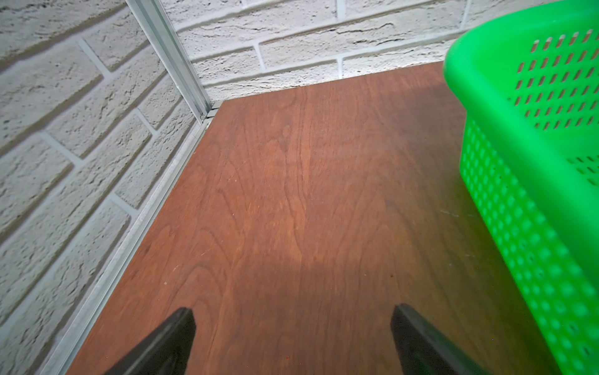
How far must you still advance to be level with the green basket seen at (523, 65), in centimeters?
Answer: It's 10.5 cm.
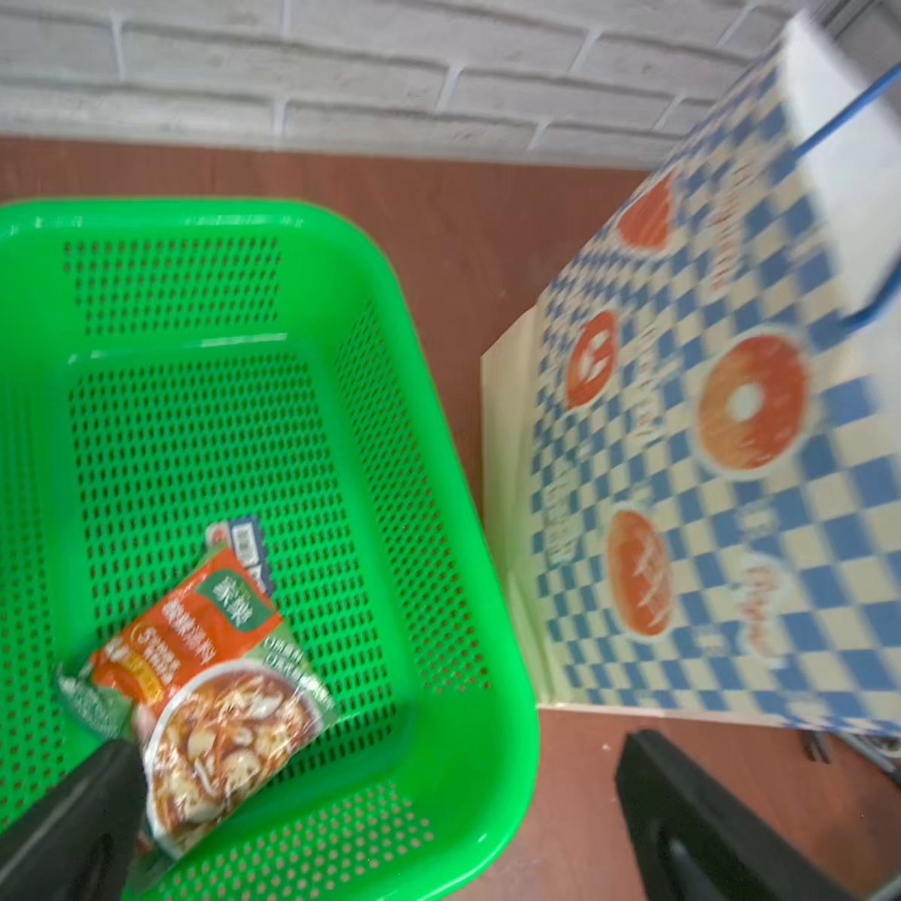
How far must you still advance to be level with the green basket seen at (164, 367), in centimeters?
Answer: It's 29.1 cm.
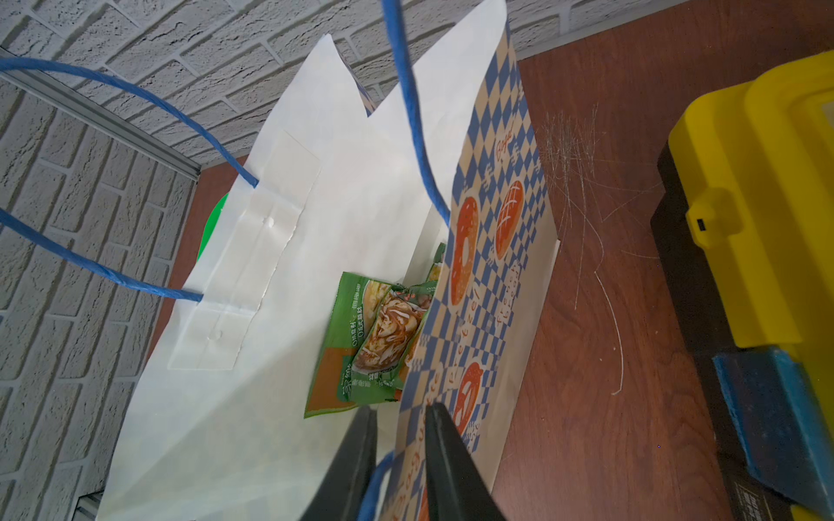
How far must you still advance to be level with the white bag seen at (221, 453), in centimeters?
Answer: It's 6.0 cm.
